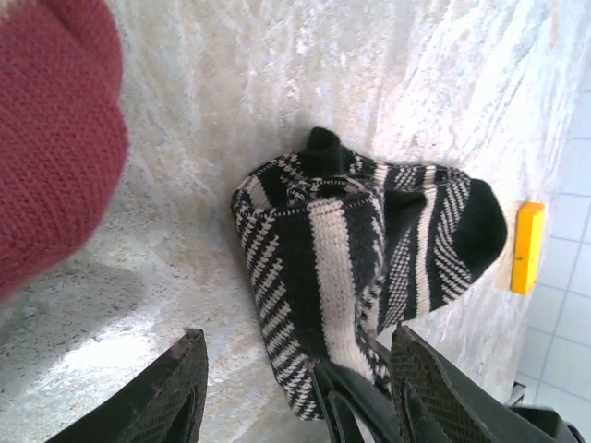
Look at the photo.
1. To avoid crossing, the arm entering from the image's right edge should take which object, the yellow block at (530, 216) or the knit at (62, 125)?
the yellow block
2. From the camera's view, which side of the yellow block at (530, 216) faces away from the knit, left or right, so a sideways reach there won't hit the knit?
right
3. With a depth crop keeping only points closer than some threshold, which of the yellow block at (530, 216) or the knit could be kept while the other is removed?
the knit
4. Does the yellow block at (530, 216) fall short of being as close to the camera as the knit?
yes
